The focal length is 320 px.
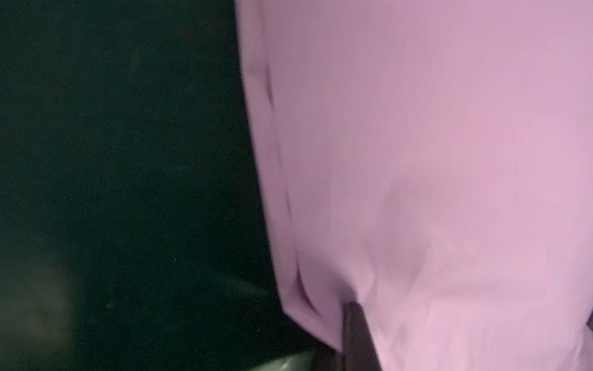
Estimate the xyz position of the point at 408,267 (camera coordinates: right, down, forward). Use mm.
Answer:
(36, 24, 103)

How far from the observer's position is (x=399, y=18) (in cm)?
7.1

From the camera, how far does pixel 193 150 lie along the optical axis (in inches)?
2.90

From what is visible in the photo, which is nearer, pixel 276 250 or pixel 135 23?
pixel 135 23

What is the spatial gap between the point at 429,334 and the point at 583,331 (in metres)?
0.103

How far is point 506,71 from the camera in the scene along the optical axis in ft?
0.259

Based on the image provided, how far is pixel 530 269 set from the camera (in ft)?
0.374

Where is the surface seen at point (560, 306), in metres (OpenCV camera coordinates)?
(0.117, 0.050, 0.133)

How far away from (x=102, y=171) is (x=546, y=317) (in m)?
0.167

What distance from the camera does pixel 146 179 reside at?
7.3 cm

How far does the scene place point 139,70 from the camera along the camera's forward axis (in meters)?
0.066

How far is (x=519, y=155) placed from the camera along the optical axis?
91 millimetres

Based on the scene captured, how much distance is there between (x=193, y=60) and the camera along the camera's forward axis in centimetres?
6.8

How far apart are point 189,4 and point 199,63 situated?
11mm

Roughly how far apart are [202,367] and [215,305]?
0.053 feet

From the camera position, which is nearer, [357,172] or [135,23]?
[135,23]

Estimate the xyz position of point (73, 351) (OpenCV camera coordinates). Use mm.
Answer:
(-46, 32, 80)

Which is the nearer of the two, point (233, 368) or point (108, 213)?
point (108, 213)

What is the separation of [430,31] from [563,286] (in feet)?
0.410

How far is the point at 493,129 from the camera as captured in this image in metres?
0.086

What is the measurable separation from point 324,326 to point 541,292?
3.76 inches
